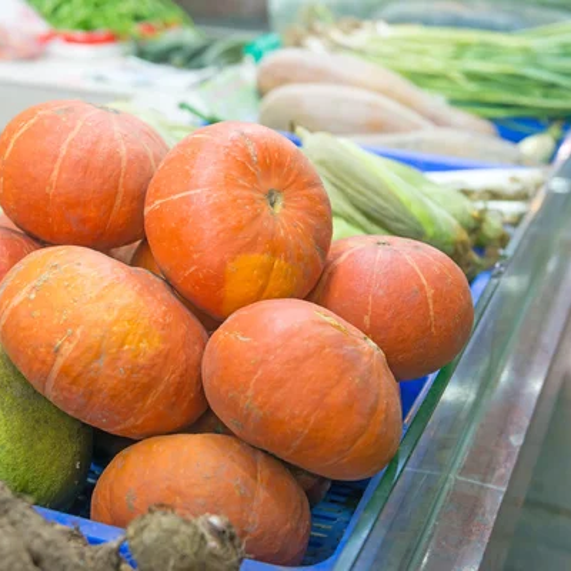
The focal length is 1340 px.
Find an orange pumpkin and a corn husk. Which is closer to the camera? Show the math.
Orange pumpkin: at (209, 491), depth ≈ 87.6 cm
Corn husk: at (387, 197), depth ≈ 125.5 cm
Compare the depths: 87.6 < 125.5
Closer to the camera: orange pumpkin
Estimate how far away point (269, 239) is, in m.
0.922
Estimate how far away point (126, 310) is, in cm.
89.6
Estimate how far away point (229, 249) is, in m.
0.916
